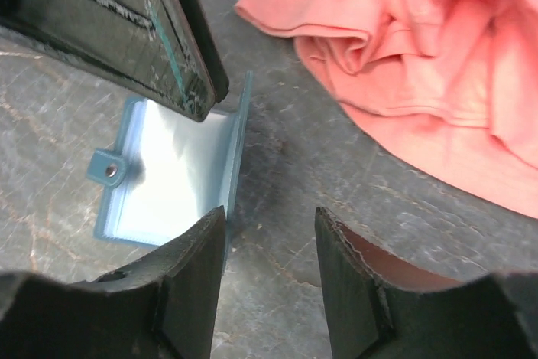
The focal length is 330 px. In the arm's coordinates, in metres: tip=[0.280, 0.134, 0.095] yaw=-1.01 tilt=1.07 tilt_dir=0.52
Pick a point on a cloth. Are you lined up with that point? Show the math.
Cloth: at (458, 71)
Going straight down, the gripper lands at: (263, 221)
Gap right in the picture ≈ 0.140 m
Gap up in the picture ≈ 0.107 m
Picture right, in the arm's axes = (cos(yaw), sin(yaw)) = (cos(-1.01), sin(-1.01)) = (0.532, -0.847)
Picture up, in the arm's axes = (-sin(yaw), cos(yaw)) = (0.847, 0.532)
Move = gap right × picture right + gap up × picture up = 0.140 × (0.532, -0.847) + 0.107 × (0.847, 0.532) = (0.165, -0.062) m
Target = tip + move = (0.280, 0.134) + (0.165, -0.062) = (0.445, 0.072) m
Length of the move = √(0.165² + (-0.062)²) = 0.176 m
Lined up (within 0.02 m)? 0.176 ≥ 0.02, so no
